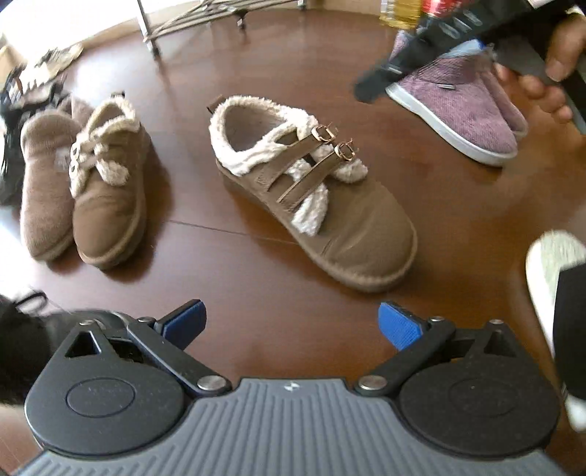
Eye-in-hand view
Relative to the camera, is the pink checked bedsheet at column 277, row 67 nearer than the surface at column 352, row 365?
I can't see the pink checked bedsheet here.
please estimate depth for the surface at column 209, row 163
13.5 in from the camera.
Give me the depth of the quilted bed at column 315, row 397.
I can't answer that: there isn't a quilted bed in the photo.
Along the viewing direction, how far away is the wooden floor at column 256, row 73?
17.5 in.
